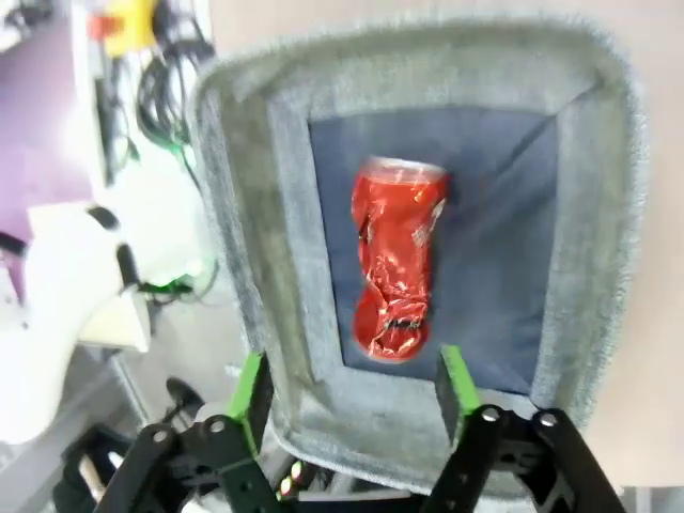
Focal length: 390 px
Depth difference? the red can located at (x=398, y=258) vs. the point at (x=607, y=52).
12.1cm

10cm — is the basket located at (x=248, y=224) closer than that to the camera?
no

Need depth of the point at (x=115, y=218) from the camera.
39.8cm

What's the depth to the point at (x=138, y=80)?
46.3cm

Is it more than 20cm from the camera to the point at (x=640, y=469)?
yes

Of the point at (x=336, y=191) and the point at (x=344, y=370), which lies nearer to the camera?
the point at (x=336, y=191)

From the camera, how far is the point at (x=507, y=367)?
26.6cm

